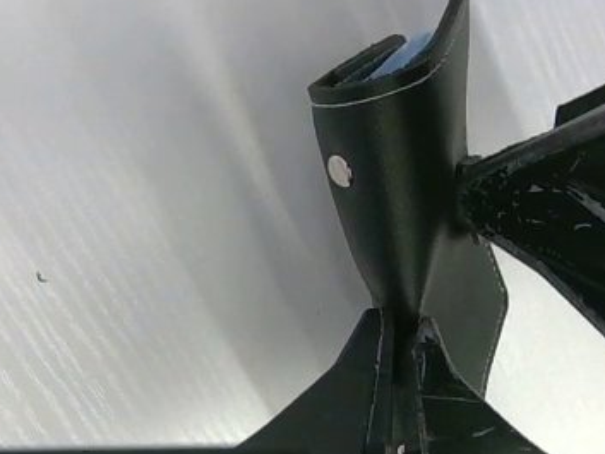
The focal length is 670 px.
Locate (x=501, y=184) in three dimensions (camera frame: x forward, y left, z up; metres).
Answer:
(0.144, -0.044, 0.010)

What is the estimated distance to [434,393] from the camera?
9.5 cm

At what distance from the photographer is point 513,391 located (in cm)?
22.1

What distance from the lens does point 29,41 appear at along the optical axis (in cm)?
17.7

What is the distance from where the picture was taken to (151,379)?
0.188m

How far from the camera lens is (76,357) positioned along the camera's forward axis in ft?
0.600

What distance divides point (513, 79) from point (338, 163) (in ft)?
0.366

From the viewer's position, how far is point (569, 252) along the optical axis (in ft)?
0.444

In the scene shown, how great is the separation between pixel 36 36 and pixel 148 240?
5.7cm

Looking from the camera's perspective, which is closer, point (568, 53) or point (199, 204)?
point (199, 204)

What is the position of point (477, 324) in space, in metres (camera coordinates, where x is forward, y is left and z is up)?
(0.178, -0.048, -0.027)

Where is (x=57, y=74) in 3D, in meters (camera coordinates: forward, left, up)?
(0.179, 0.061, 0.038)

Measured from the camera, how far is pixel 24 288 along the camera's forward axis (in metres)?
0.179

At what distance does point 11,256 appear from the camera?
0.178 metres

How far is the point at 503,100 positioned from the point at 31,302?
151mm

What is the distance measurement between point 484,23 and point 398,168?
0.107 metres

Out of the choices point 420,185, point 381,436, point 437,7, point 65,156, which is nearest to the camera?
point 381,436

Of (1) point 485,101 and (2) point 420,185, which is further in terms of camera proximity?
(1) point 485,101

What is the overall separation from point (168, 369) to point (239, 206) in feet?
0.160

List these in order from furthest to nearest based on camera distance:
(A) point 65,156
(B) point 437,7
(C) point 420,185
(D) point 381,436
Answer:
(B) point 437,7 → (A) point 65,156 → (C) point 420,185 → (D) point 381,436

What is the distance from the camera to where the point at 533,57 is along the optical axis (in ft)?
0.711
